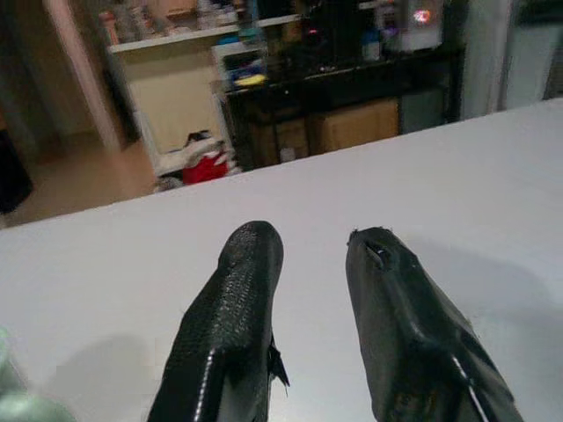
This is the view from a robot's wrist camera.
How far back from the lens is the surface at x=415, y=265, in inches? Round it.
The distance from the camera to the surface at x=415, y=265 is 3 inches.
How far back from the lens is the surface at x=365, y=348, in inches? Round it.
The distance from the camera to the surface at x=365, y=348 is 3 inches.
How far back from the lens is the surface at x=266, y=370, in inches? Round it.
The distance from the camera to the surface at x=266, y=370 is 3 inches.
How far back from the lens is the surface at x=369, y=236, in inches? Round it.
The distance from the camera to the surface at x=369, y=236 is 3 inches.
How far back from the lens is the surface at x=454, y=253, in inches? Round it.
The distance from the camera to the surface at x=454, y=253 is 12 inches.
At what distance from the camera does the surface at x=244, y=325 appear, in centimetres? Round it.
Relative to the camera, the surface at x=244, y=325 sits at a depth of 6 centimetres.
